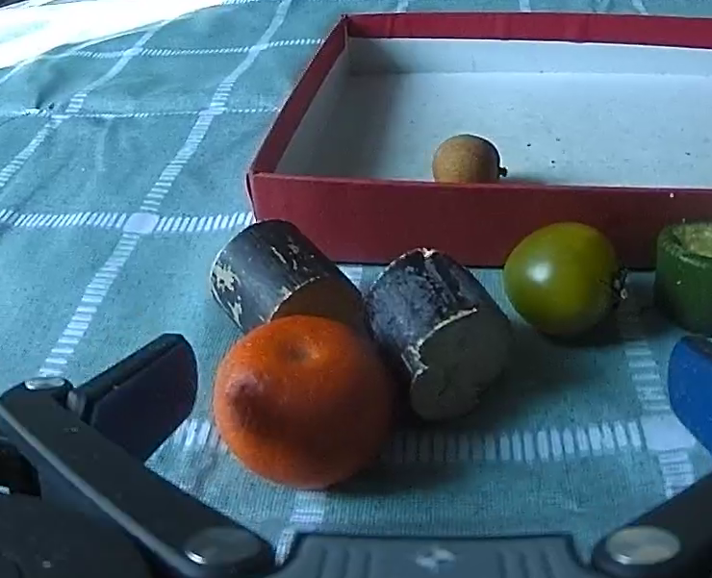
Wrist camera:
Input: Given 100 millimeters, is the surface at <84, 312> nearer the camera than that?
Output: nope
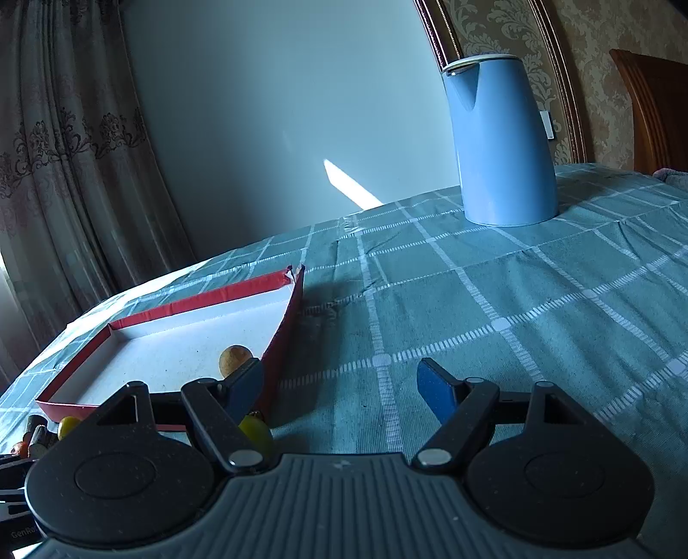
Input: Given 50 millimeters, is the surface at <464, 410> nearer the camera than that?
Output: nope
